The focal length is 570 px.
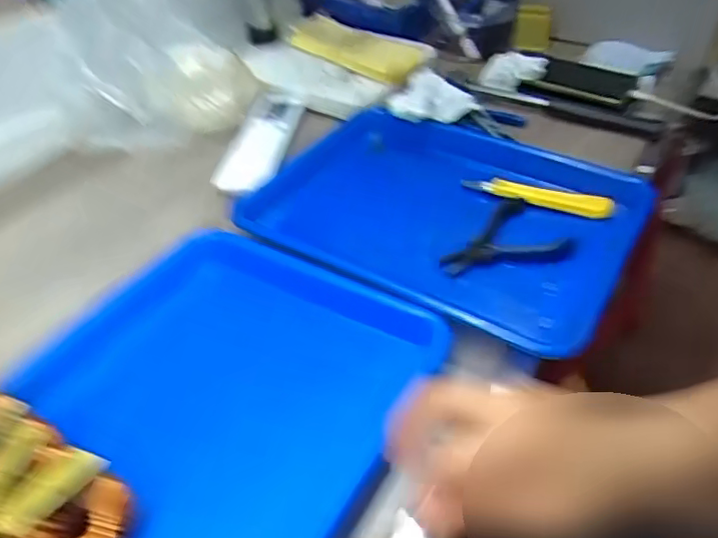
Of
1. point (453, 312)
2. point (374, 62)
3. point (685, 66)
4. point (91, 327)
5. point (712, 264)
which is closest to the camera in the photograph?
point (453, 312)

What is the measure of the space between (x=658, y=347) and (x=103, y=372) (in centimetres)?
140.9

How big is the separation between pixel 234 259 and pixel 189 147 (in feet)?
0.773

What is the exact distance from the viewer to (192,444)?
480 millimetres

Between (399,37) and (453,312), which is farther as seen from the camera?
(399,37)

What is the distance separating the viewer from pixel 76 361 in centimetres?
46.5

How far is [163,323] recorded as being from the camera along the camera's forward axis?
48.7cm

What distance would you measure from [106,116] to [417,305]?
0.392m

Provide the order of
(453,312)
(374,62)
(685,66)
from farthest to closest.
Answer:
1. (685,66)
2. (374,62)
3. (453,312)

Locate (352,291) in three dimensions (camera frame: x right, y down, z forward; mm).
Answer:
(-4, 18, 450)

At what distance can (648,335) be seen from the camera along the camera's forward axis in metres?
1.464

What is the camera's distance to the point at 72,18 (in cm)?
51.4

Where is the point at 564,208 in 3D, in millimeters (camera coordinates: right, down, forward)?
(195, -57, 536)

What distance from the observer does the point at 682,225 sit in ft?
4.700

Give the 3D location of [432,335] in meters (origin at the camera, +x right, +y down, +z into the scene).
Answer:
(0.055, 0.049, 0.424)

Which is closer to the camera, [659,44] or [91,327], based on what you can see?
[91,327]

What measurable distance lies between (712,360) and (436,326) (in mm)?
1361

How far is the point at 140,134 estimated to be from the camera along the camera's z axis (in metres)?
0.634

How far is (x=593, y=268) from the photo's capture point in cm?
47.6

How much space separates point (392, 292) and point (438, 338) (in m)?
0.050

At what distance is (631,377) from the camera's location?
4.857 ft

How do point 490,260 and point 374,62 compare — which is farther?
point 374,62

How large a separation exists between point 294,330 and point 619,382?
1255 millimetres
